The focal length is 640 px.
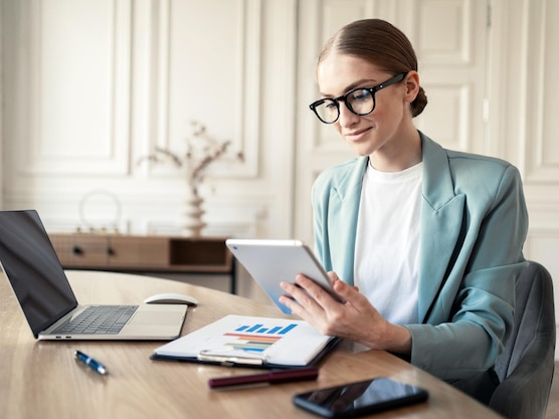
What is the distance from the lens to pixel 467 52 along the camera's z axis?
3.88 meters

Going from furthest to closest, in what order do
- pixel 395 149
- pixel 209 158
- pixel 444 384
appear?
1. pixel 209 158
2. pixel 395 149
3. pixel 444 384

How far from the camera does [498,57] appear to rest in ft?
12.6

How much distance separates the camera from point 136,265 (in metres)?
3.43

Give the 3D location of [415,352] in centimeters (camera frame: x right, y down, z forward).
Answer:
(23, 24, 109)

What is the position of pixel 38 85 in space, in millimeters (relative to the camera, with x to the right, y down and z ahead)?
(-1491, -766, 3919)

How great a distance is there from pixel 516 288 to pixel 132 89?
10.0ft

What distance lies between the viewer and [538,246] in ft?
12.6

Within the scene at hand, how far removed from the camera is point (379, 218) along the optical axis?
146 cm

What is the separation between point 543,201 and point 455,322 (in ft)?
9.60

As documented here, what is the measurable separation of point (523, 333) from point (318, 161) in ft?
8.68

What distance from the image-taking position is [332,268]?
157cm

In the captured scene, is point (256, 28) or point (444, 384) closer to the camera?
point (444, 384)

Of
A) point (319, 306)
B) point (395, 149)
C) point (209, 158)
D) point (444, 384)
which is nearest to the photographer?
point (444, 384)

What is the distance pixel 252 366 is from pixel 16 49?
11.7 feet

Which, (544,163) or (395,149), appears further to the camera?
(544,163)

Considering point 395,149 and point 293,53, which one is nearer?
point 395,149

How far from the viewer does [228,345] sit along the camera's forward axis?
103 cm

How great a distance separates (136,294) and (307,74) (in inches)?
101

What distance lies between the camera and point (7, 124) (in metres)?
3.92

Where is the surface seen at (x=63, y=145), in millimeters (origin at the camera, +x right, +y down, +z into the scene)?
(-1336, -399, 3925)

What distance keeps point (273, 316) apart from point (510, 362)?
0.50 meters

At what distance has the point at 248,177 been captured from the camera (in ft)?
12.8
